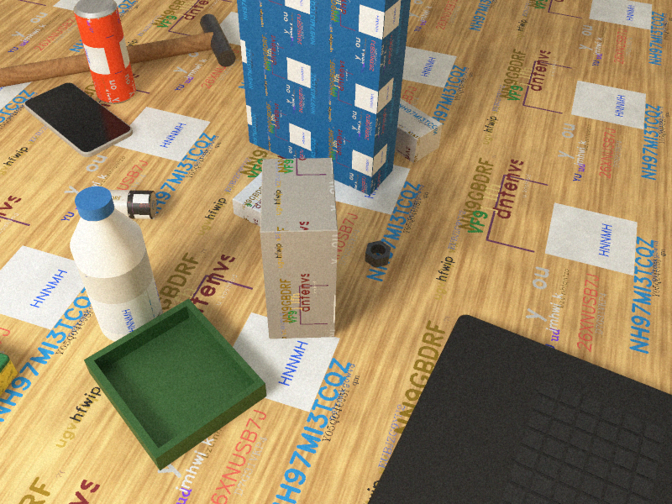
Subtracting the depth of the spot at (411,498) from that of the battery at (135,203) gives twenty-one centimetres.
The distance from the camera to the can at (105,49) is eighty-nine centimetres.
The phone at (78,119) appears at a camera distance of ninety-two centimetres.
